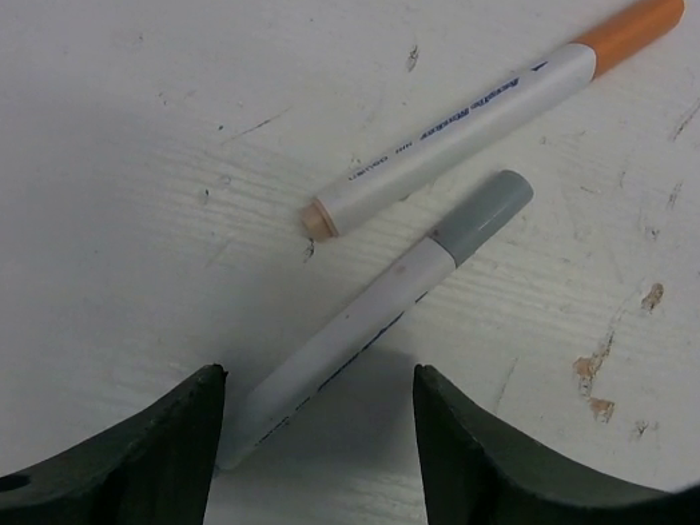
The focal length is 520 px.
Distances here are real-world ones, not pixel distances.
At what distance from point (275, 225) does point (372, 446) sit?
7.1 centimetres

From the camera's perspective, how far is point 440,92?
15.1 centimetres

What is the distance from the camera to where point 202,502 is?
11.5cm

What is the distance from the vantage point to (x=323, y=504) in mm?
153

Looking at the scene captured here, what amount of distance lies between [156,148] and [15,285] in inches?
2.16

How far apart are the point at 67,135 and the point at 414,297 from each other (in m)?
0.106

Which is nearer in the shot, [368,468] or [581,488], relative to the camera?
[581,488]

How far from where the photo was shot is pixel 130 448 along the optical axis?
0.085m

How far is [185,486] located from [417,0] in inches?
5.44

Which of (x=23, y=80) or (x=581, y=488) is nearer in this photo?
(x=581, y=488)

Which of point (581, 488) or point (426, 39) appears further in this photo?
point (426, 39)

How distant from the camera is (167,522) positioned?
91 mm

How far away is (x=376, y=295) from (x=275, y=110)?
59mm

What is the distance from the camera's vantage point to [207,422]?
0.119m

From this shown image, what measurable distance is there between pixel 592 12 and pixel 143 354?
0.163m

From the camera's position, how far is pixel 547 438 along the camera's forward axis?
0.157 metres

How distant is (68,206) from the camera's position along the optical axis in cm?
14.5

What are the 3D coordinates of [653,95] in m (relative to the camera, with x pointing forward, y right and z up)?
(0.156, 0.091, 0.050)

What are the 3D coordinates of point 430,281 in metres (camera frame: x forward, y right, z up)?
(0.151, 0.023, -0.005)

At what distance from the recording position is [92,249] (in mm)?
146

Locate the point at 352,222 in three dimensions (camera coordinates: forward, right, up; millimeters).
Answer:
(147, 1, 11)
